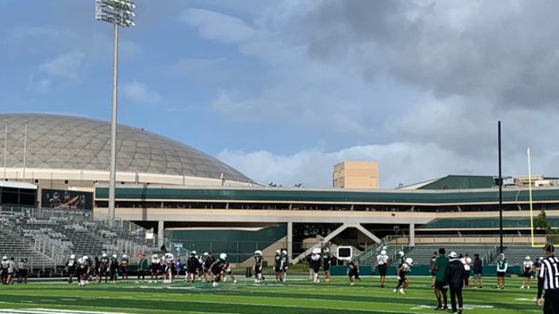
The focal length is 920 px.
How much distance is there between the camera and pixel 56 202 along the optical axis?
76581mm

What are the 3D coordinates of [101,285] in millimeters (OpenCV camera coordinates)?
(-7514, 5480, 39196)

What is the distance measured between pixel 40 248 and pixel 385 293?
30319mm

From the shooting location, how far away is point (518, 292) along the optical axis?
114 ft

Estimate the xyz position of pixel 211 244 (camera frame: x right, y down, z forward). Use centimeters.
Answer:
(-582, 756, 7952)

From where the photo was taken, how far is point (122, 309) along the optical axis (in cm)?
2280

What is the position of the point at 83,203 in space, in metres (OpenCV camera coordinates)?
(-16.31, 3.95, 77.39)

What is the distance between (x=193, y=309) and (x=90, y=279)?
82.7 ft

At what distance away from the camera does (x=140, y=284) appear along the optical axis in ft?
133

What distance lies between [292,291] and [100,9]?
1657 inches

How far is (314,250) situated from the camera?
150ft

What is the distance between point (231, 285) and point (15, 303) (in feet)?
52.3

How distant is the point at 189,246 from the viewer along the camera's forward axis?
78.0 metres

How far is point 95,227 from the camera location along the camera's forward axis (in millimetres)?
65554

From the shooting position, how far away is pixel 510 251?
70296mm

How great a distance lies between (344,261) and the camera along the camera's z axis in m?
68.0
